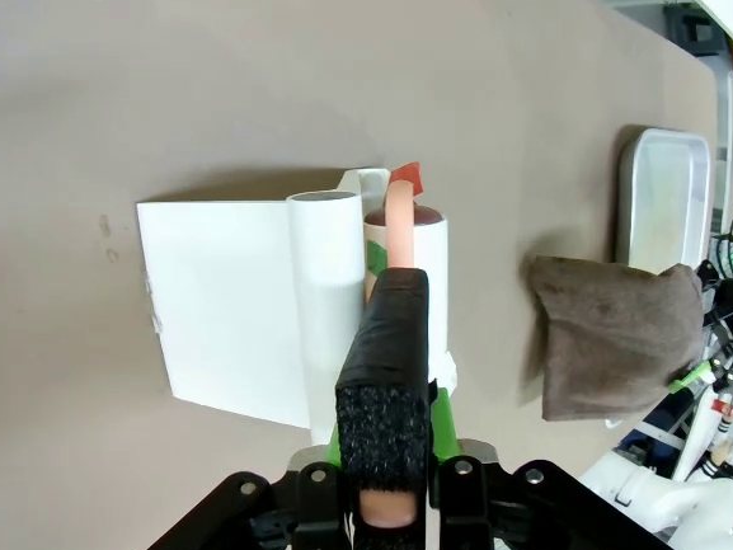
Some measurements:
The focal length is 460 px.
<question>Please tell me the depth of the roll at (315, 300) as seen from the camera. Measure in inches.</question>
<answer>The roll at (315, 300) sits about 6.2in away.</answer>
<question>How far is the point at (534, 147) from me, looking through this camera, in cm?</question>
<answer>Close to 33.9cm.</answer>
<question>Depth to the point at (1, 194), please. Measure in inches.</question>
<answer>Roughly 6.3in.</answer>
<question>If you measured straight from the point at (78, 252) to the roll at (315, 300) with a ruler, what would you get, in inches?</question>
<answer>approx 4.8in</answer>
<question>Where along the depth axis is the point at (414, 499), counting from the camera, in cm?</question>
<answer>Maybe 9.5cm.</answer>
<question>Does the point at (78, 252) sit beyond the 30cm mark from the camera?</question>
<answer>no</answer>
